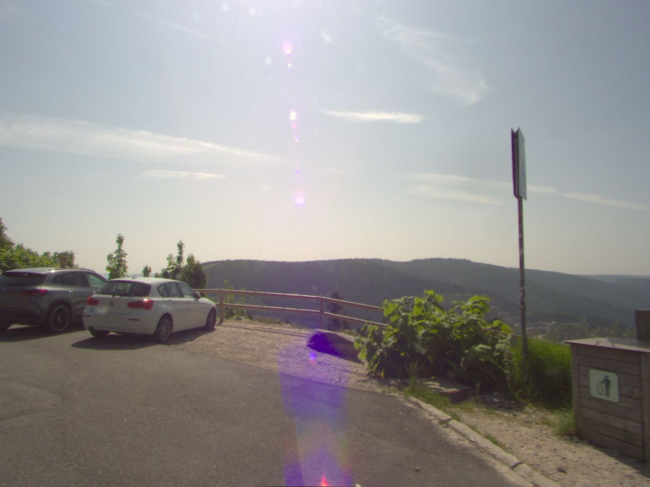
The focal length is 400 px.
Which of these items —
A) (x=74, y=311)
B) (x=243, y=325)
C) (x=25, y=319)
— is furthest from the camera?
(x=243, y=325)

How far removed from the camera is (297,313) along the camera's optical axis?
12569mm

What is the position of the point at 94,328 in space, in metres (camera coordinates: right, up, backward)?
(-4.95, -1.74, -8.24)

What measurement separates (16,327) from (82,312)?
3.43m

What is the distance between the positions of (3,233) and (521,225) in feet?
102

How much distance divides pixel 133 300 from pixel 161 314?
2.26ft

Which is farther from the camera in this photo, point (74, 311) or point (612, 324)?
point (74, 311)

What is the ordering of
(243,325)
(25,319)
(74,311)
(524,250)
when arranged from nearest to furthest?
(524,250) < (25,319) < (74,311) < (243,325)

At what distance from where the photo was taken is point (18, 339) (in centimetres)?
830

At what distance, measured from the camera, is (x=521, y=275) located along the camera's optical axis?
555 cm

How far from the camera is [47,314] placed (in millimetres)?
9019

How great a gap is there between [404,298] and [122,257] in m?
20.0

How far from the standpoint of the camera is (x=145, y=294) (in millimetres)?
8573

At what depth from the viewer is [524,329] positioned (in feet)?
18.2

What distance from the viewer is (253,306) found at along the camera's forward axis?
12.9 meters

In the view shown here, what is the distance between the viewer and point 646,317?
4096 mm

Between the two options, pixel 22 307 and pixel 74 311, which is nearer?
pixel 22 307

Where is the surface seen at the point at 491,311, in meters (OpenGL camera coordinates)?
(2.74, -1.09, -6.75)

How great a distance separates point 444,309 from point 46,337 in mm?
8461

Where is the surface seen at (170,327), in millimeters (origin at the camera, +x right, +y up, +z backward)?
(-3631, -1901, -9141)

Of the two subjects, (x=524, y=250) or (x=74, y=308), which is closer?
(x=524, y=250)

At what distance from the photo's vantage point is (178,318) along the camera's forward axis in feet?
31.4

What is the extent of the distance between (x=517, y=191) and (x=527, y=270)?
105 cm
